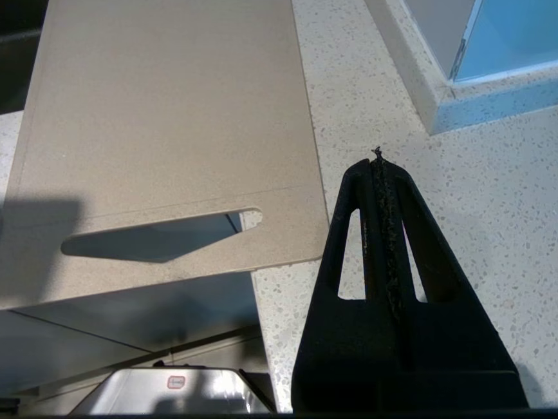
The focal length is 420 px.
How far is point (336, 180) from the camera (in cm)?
32.9
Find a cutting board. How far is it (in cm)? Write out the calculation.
Location: (167, 136)
Endpoints: (17, 141), (306, 95)
Span in pixels = √((306 - 17)² + (141 - 95)²) = 293 px
True span ≈ 24.5 cm
Depth = focal length · true span / span in pixels = 420 · 24.5 / 293 = 35.1 cm
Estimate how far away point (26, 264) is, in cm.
29.5
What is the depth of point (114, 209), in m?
0.317
